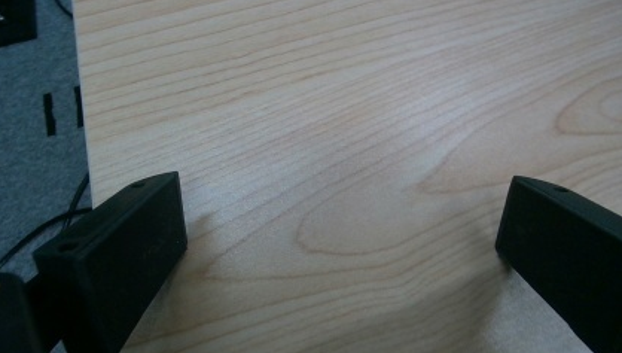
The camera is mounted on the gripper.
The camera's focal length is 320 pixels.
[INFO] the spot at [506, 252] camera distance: 9.0 centimeters.
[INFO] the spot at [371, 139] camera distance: 11.2 centimeters.
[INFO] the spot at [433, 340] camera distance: 8.6 centimeters.
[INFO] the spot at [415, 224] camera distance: 9.9 centimeters.
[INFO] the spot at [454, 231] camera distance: 9.8 centimeters.
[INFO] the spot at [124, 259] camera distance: 6.3 centimeters.
